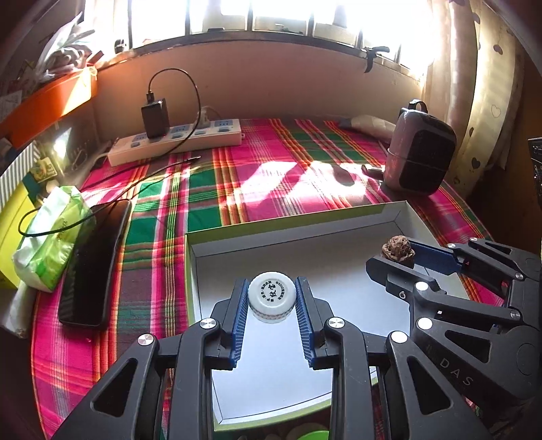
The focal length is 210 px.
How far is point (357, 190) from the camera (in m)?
0.275
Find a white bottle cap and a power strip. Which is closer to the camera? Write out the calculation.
White bottle cap: pixel (271, 292), depth ~ 10.9 cm
Power strip: pixel (223, 133), depth ~ 31.7 cm
Depths: 10.9 < 31.7
Closer: white bottle cap
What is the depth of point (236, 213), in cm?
22.6
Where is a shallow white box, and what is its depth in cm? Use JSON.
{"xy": [271, 385], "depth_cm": 11.9}
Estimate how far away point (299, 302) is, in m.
0.101
